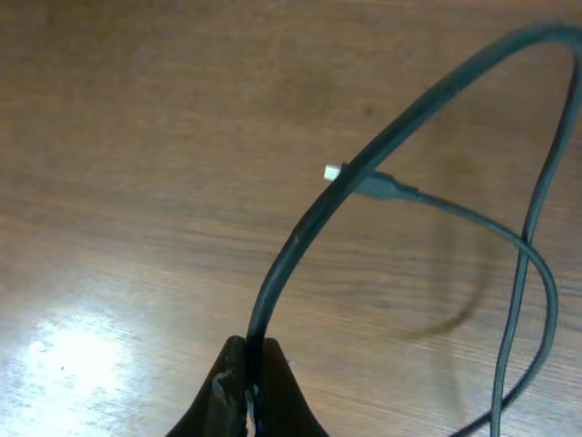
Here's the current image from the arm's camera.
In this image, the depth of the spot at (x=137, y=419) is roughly 27.4 cm.
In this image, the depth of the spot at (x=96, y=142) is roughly 25.8 cm.
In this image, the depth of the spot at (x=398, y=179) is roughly 22.9 cm.
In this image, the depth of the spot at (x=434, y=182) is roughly 22.5 cm.
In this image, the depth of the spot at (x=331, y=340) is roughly 24.4 cm.
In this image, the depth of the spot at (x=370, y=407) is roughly 24.4 cm.
